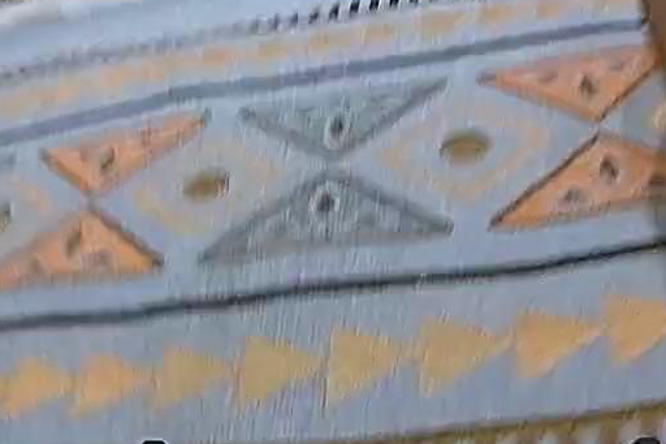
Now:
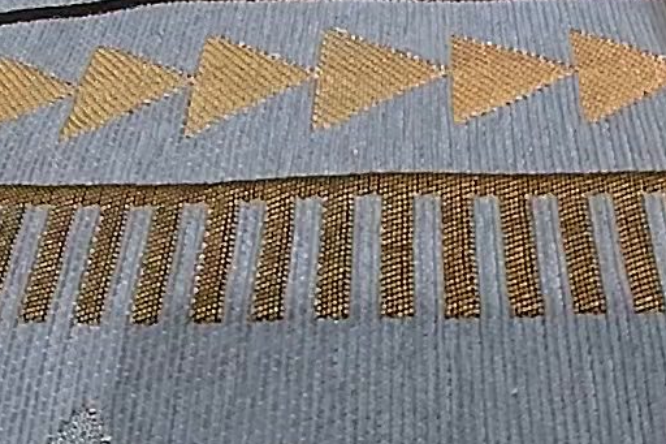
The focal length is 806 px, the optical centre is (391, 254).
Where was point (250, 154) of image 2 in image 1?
[375, 417]
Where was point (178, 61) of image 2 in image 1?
[312, 346]
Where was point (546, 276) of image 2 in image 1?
out of view
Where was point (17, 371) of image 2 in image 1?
out of view
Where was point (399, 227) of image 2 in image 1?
out of view
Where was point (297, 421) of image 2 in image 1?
out of view
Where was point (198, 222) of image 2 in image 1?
out of view
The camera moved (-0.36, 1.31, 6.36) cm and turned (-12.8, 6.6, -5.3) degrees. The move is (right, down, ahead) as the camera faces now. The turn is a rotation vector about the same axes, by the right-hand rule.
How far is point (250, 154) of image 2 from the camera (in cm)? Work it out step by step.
Match in image 1: (375, 417)
Lens distortion: small
Without the rotation = (375, 417) rotated by (12.8, -6.6, 5.3) degrees = (276, 229)
Disparity in y = 229 − 154 = 75 px
Pixels from centre = 229 − 254 = -25 px
Depth = (focal length × move down − pixels from centre × move ahead) / disparity = (806 × 1.31 − (-25) × 6.36) / 75 = (1055.86 − (-159)) / 75 = 1214.86 / 75 = 16.2 cm
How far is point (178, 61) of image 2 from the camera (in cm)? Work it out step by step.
Match in image 1: (312, 346)
Lens distortion: too large to triangulate
Estimated depth ≈ 16.9 cm
